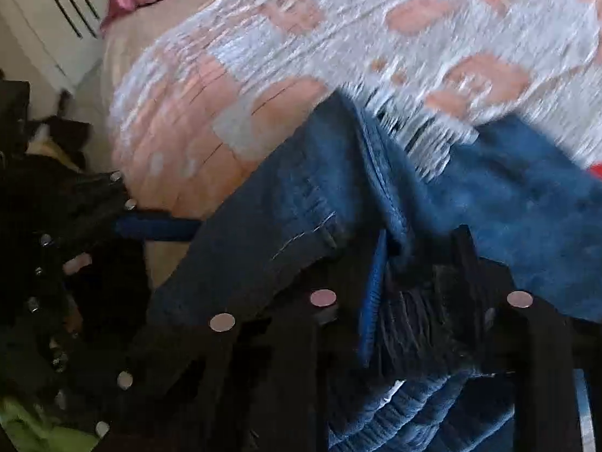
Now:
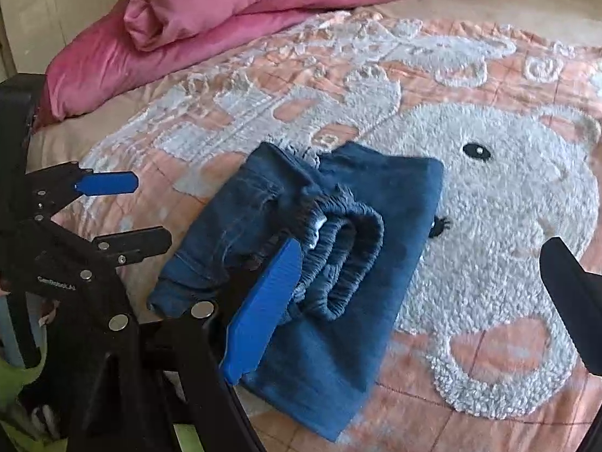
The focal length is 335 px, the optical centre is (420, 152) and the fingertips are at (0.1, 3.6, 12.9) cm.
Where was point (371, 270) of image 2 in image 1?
[496, 435]
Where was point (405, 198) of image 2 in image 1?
out of view
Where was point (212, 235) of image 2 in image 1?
[216, 263]
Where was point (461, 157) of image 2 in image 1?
out of view
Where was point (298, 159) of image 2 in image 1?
[393, 148]
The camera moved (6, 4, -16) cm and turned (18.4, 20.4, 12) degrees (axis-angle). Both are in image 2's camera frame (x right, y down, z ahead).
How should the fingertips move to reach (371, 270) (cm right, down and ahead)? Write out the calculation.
Same point in image 1: (496, 435)
Lens distortion: too large to triangulate
Depth ≈ 22.1 cm
Right of the camera ≈ -3.4 cm
Down from the camera ≈ 8.2 cm
Offset = (right, down, depth) − fingertips = (-3.4, 8.2, 22.1) − (0.1, 3.6, 12.9) = (-3.5, 4.6, 9.2) cm
Would closing now pinch that exact spot? no
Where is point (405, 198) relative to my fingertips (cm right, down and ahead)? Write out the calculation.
Same point in image 1: out of view, so can't triangulate
Depth ≈ 26.5 cm
Right of the camera = (x − centre x) × depth / focal length = (405 − 420) × 26.5 / 335 = -1.2 cm
Down from the camera = (y − centre y) × depth / focal length = (198 − 152) × 26.5 / 335 = 3.6 cm
Offset = (right, down, depth) − fingertips = (-1.2, 3.6, 26.5) − (0.1, 3.6, 12.9) = (-1.3, 0.0, 13.6) cm
Would closing now pinch that exact spot? no
